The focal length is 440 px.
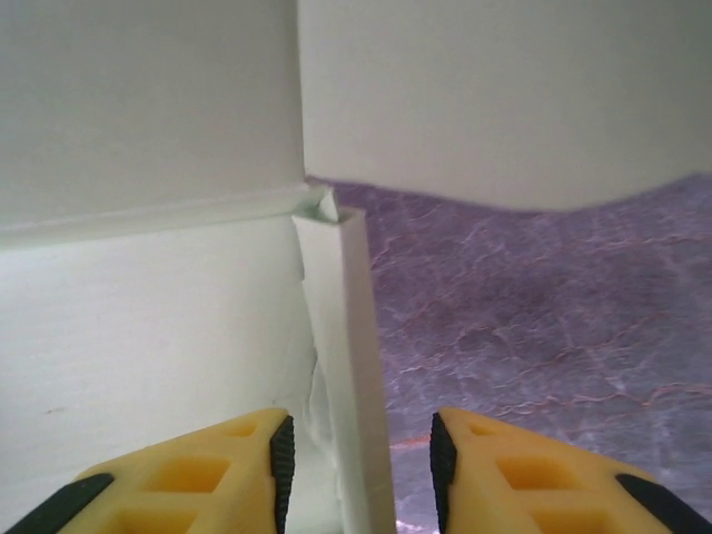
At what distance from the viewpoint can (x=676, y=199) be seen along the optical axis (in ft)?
0.526

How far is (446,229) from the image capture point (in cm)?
20.8

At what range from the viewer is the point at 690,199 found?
0.158 meters

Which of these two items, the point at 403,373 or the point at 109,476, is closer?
the point at 109,476

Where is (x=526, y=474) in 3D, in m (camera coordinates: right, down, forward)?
(0.027, 0.034, 0.070)

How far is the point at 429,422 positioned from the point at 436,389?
0.015 metres

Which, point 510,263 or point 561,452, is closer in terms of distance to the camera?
point 561,452

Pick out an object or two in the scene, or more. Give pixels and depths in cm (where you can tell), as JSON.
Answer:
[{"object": "paper box", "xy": [145, 367]}, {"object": "bench", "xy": [534, 312], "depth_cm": 18.3}]

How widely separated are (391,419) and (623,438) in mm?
98

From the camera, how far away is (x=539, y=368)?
0.179m

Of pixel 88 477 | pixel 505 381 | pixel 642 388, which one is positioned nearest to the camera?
pixel 88 477

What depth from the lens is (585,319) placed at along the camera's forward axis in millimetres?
172

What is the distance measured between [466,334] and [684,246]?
0.090 metres

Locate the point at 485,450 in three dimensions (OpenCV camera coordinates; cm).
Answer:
(2.0, 3.0, 7.0)

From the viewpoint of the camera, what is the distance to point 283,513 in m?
0.084

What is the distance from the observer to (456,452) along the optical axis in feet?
0.234

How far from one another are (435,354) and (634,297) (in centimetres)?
8.5

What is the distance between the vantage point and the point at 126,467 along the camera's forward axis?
0.212ft
